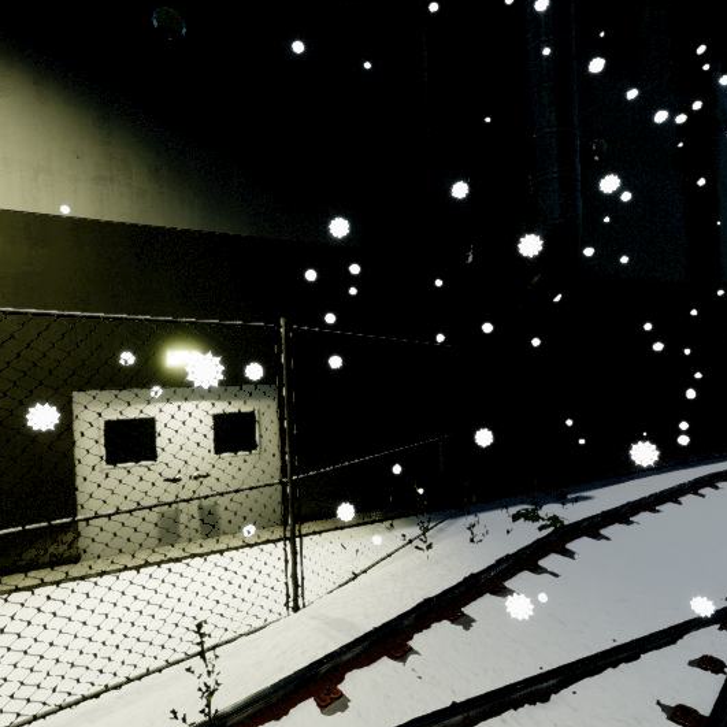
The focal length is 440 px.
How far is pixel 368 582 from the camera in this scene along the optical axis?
493 cm

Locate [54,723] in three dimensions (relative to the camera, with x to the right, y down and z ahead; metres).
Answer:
(-2.32, 2.71, 3.11)

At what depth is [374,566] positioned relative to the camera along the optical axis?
5.54 m

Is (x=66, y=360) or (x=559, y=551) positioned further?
(x=66, y=360)

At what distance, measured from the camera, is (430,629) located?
12.4ft

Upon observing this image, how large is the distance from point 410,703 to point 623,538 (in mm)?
4280

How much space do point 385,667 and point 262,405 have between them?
4942 millimetres

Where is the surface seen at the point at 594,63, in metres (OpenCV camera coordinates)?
(2.86, -3.68, 5.67)

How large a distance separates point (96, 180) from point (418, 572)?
7.09m

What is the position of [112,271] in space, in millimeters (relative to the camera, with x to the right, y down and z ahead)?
(-3750, -1343, 6627)

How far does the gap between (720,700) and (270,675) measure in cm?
301

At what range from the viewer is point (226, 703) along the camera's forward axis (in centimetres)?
296

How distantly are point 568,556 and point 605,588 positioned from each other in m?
0.81

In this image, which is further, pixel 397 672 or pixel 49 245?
pixel 49 245

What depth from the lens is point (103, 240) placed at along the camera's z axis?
661 centimetres

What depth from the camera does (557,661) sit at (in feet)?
10.8

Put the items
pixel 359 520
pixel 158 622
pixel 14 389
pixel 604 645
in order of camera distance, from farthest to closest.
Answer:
pixel 359 520 > pixel 14 389 > pixel 158 622 > pixel 604 645

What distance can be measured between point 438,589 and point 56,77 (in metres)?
8.53

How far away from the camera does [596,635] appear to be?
358 cm

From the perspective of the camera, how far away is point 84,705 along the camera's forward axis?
10.8ft

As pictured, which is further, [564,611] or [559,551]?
[559,551]

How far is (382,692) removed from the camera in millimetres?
3025

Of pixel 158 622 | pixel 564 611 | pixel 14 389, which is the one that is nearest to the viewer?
pixel 564 611
